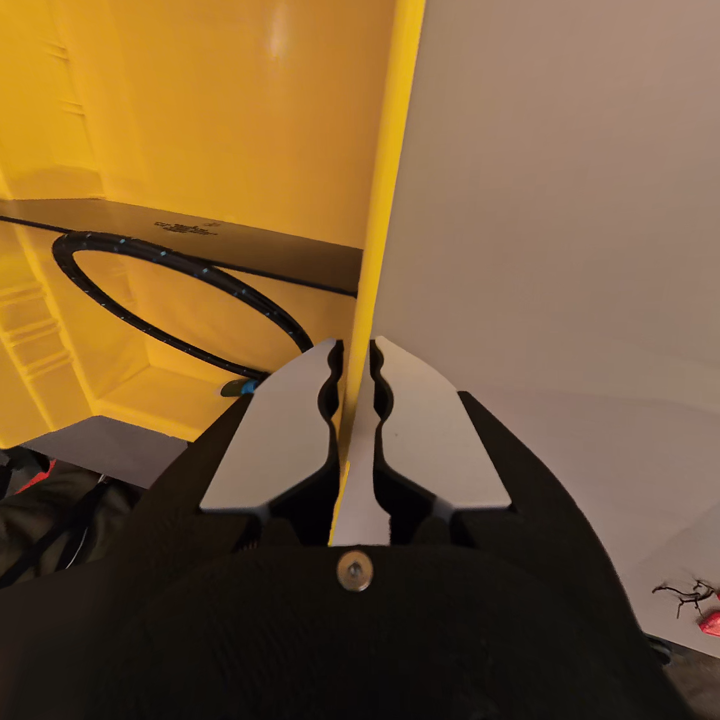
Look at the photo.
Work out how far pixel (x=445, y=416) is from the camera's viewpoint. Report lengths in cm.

Its depth is about 8.7 cm.

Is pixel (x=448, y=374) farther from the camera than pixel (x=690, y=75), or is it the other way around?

Pixel (x=448, y=374) is deeper.

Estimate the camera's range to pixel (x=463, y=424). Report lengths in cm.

I'd say 8.4 cm.

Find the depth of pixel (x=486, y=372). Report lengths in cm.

Depth: 19.8 cm.

